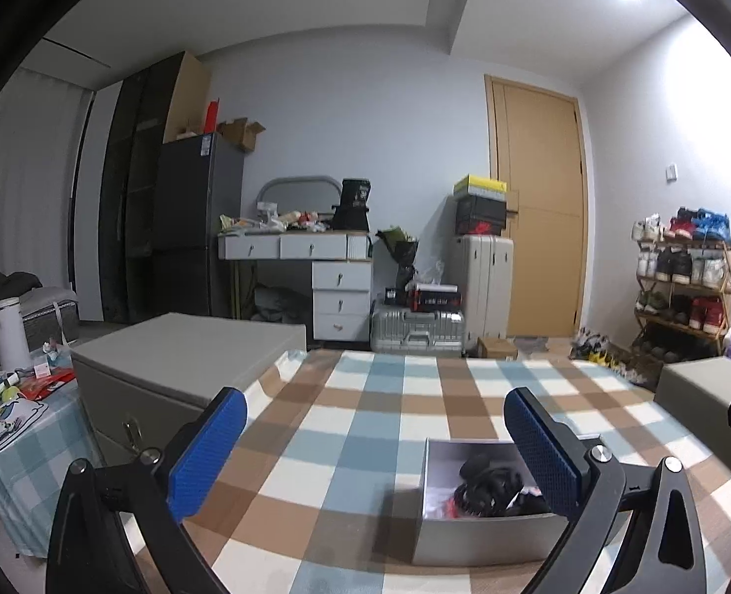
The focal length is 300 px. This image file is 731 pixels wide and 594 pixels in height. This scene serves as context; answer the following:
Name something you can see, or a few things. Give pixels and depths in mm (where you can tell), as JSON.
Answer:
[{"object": "grey cabinet", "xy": [187, 358], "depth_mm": 425}, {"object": "shallow grey box", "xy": [483, 531], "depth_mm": 140}, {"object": "checked table", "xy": [375, 412], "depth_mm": 398}, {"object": "white bottle", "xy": [12, 333]}]

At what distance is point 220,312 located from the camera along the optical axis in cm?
186.8

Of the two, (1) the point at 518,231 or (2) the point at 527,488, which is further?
(1) the point at 518,231

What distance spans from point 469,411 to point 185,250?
1921 millimetres

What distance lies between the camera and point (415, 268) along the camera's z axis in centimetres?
212.9

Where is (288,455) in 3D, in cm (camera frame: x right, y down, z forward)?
(-8.7, 17.4, 29.6)

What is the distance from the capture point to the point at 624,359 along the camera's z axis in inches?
53.54

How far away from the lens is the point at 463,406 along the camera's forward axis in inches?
16.17

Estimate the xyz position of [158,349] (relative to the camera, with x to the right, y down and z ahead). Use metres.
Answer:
(-0.375, 0.091, 0.453)

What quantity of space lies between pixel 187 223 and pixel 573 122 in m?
3.077

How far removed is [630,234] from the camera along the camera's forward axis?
1501mm

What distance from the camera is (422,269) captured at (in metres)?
2.140

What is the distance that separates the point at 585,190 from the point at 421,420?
100.15 inches

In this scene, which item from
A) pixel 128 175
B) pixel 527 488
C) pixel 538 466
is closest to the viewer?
pixel 538 466

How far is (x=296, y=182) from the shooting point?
2.037 metres

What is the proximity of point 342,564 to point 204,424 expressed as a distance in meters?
0.184

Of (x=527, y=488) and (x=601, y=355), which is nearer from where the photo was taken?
(x=527, y=488)

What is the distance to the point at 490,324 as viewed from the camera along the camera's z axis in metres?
1.651
